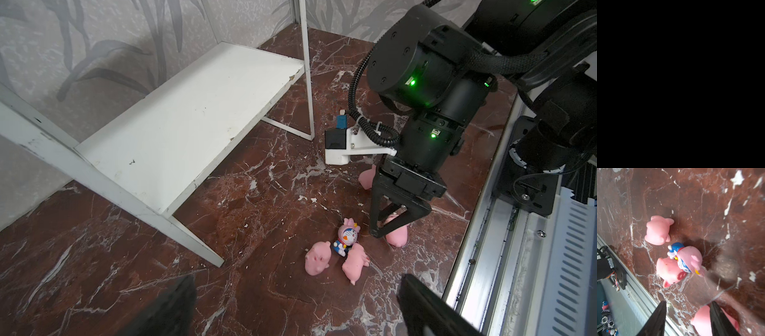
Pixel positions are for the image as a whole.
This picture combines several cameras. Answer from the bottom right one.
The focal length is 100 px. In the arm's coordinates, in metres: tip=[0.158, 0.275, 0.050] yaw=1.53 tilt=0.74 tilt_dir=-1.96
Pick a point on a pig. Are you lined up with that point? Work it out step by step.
Pig: at (670, 272)
Spot straight below the gripper: (706, 285)
Offset right in the picture ~ -0.034 m
Offset up in the picture ~ 0.017 m
Picture right, in the arm's axes = (cos(yaw), sin(yaw)) = (cos(1.53), sin(1.53)) = (0.041, 0.999)
Picture up, in the arm's axes = (-sin(yaw), cos(yaw)) = (-0.999, 0.041)
Move = offset right * picture right + offset up * picture up = -0.034 * (0.041, 0.999) + 0.017 * (-0.999, 0.041) = (-0.018, -0.033) m
Goal = tip + move = (0.158, 0.275) + (-0.018, -0.033) = (0.140, 0.242) m
Distance to move = sqrt((-0.018)**2 + (-0.033)**2) = 0.038 m
Lined up (within 0.02 m)? 0.038 >= 0.02, so no
